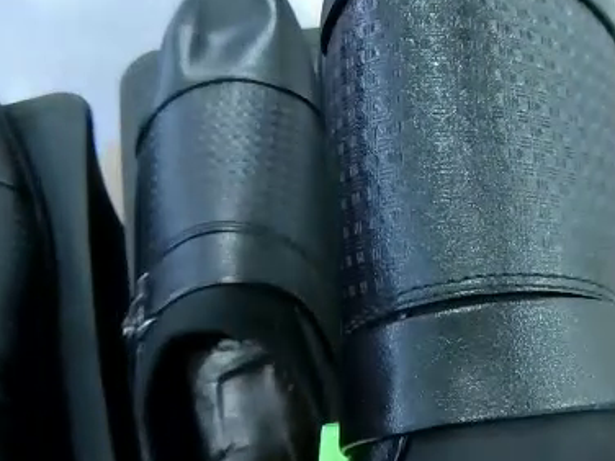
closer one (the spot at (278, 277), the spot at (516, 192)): The spot at (516, 192)
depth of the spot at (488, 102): 9.9 cm
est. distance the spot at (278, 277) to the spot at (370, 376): 9.4 cm
